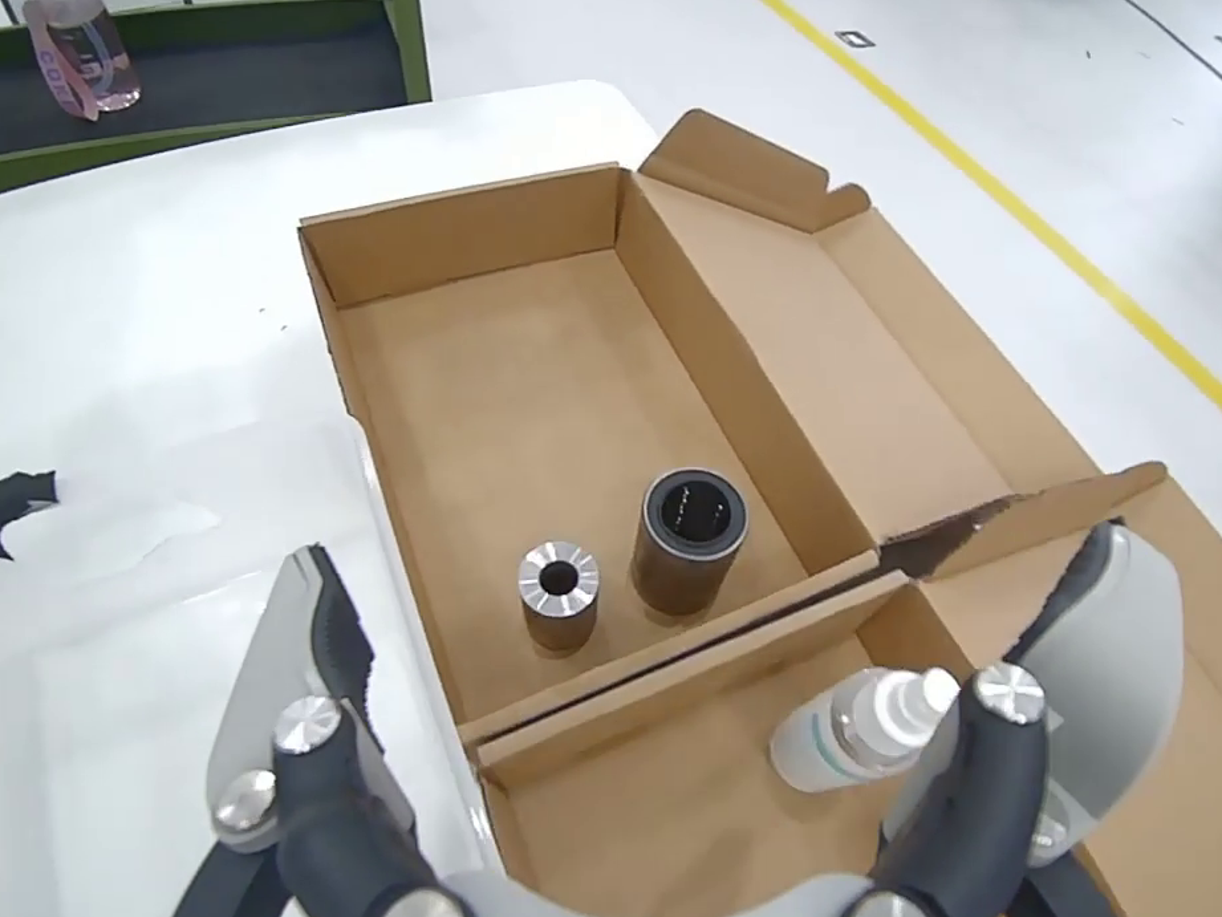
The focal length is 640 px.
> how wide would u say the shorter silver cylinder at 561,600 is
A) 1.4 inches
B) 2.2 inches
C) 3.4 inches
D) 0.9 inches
A) 1.4 inches
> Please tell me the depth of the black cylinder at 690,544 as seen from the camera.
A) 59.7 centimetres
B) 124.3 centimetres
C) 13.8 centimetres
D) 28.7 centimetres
D) 28.7 centimetres
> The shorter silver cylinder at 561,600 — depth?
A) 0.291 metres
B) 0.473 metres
A) 0.291 metres
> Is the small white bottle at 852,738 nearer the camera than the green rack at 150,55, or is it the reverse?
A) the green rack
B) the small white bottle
B) the small white bottle
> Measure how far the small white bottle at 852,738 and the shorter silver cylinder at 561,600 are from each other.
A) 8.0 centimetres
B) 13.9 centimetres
B) 13.9 centimetres
